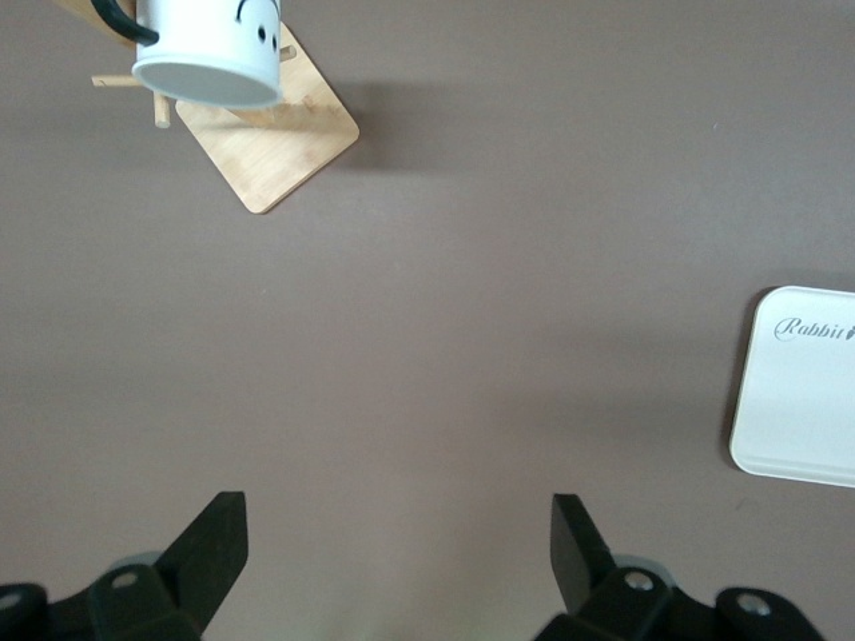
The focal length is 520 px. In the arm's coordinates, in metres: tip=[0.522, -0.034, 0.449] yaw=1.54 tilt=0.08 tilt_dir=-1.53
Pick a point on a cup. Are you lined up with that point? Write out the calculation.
Cup: pixel (209, 52)
Going straight down, the gripper lands at: (453, 342)
Offset right in the image: about -0.130 m
Offset up in the image: about 0.213 m
Image right, in the arm's axes = (cos(yaw), sin(yaw)) = (cos(1.54), sin(1.54)) = (0.031, 1.000)
Image up, in the arm's axes = (-sin(yaw), cos(yaw)) = (-1.000, 0.031)
Move = offset right * image right + offset up * image up = -0.130 * (0.031, 1.000) + 0.213 * (-1.000, 0.031) = (-0.217, -0.123) m
New position = tip + move = (0.522, -0.034) + (-0.217, -0.123) = (0.305, -0.157) m
Length of the move = sqrt((-0.217)^2 + (-0.123)^2) = 0.249 m
Lined up (within 0.02 m)? 0.249 >= 0.02, so no
